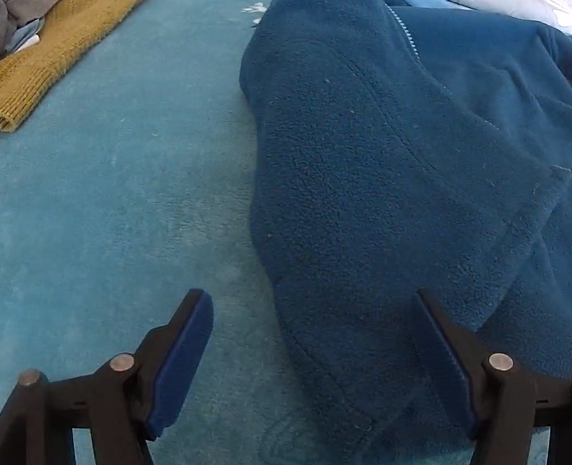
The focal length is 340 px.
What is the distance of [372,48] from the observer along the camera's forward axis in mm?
179

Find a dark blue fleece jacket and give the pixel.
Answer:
(421, 135)

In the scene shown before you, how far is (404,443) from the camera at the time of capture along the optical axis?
128mm

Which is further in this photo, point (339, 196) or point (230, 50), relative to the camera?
point (230, 50)

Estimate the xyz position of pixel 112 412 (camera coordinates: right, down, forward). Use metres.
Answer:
(-0.038, 0.040, 0.060)

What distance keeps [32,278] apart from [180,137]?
0.14 meters

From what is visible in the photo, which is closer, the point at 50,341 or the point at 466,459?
the point at 466,459

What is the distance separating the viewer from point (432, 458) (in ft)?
0.41

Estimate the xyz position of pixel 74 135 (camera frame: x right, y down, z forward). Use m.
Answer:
(-0.165, -0.071, 0.219)

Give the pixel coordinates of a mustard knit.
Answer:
[71,29]

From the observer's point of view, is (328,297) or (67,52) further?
(67,52)

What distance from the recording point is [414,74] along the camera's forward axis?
18.6 centimetres

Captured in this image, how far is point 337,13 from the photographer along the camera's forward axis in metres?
0.18

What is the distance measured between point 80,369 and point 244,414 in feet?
0.27

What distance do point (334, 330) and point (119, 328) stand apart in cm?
10.4

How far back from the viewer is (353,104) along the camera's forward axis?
166mm

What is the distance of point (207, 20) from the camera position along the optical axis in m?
0.32

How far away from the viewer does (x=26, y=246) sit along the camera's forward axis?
0.552 ft

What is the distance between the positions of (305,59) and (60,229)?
0.586ft
